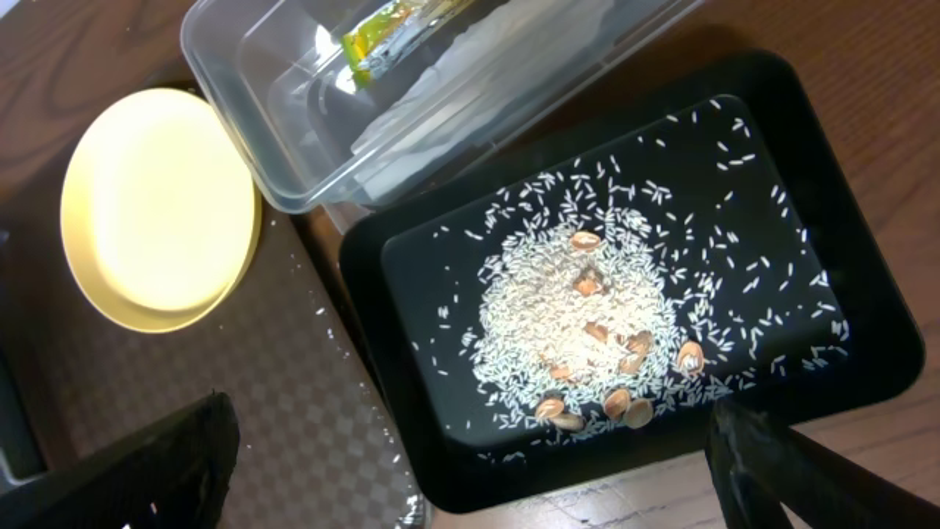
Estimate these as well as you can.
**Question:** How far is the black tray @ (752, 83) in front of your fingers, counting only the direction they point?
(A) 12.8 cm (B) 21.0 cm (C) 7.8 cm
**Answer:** B

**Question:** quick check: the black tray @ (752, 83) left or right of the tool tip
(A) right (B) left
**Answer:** A

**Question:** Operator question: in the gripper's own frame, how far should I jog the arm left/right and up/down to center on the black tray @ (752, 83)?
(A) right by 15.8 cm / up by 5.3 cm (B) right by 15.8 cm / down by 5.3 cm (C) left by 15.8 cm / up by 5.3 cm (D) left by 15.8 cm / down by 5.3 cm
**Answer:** A

